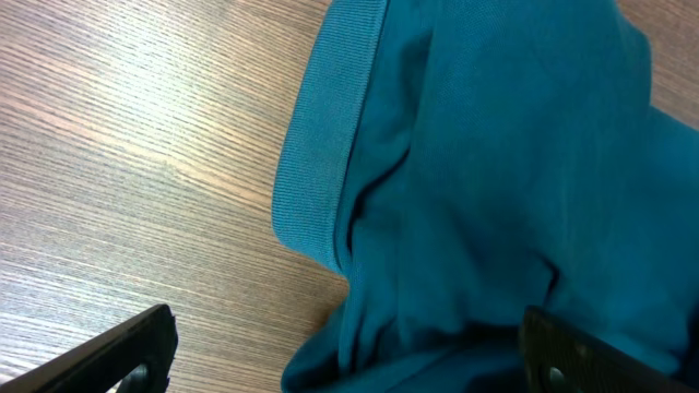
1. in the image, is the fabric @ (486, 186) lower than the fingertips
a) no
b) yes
a
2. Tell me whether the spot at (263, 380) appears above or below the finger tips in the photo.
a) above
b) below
b
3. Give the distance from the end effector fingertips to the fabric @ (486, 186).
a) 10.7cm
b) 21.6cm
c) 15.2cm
a
